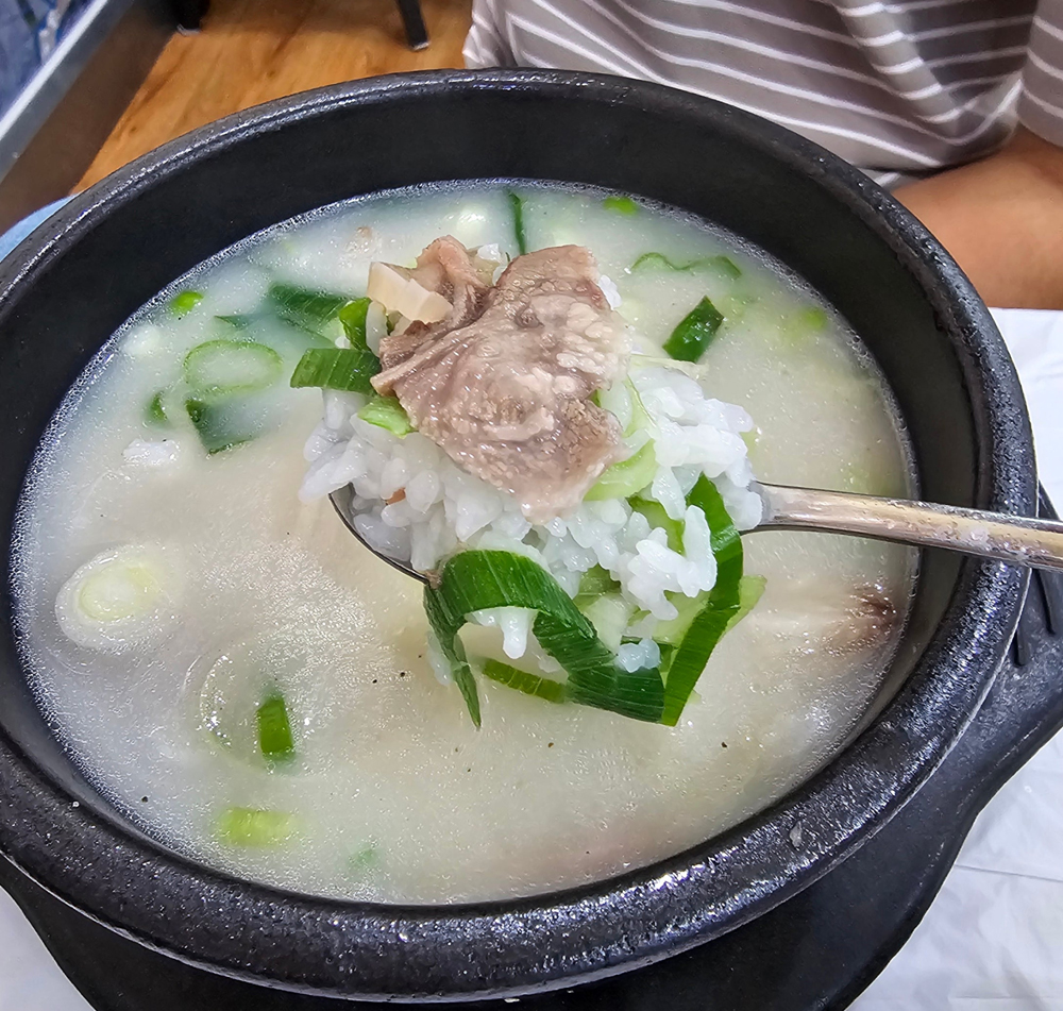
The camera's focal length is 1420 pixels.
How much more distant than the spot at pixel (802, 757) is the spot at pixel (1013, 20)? ~8.5 centimetres
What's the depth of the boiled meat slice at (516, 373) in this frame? ~19.8 centimetres
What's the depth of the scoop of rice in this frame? ~20.0 centimetres
